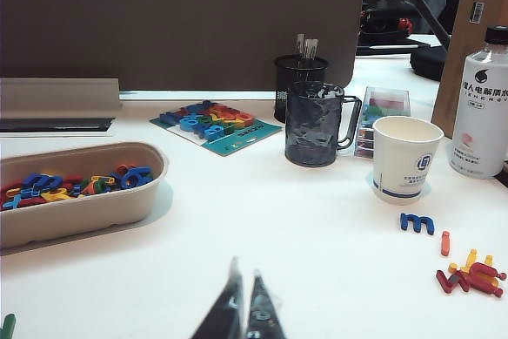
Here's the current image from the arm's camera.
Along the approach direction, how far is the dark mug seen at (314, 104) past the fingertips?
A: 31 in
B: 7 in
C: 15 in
C
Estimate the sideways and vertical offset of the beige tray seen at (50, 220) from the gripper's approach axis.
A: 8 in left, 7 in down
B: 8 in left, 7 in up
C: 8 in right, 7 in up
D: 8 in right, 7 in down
A
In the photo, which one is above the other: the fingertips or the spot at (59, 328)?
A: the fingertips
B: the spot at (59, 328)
A
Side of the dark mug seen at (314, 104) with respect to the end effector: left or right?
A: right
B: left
A
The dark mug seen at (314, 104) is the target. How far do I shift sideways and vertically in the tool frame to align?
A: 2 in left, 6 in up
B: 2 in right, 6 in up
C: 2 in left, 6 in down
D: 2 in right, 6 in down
D
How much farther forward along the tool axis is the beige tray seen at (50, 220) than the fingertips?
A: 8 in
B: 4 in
A
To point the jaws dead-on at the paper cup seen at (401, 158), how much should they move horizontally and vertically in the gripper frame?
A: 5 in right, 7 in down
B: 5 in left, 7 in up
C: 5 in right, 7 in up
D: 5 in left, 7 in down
A
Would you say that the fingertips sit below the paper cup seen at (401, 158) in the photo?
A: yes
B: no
A
